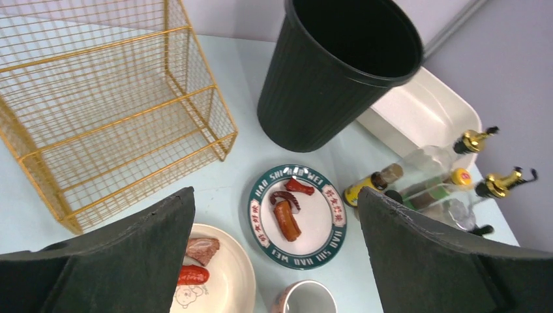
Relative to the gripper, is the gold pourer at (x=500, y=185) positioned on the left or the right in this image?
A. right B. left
A.
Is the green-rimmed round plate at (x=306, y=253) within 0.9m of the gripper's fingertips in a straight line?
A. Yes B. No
A.
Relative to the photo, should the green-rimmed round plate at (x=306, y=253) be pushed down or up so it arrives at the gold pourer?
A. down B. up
B.
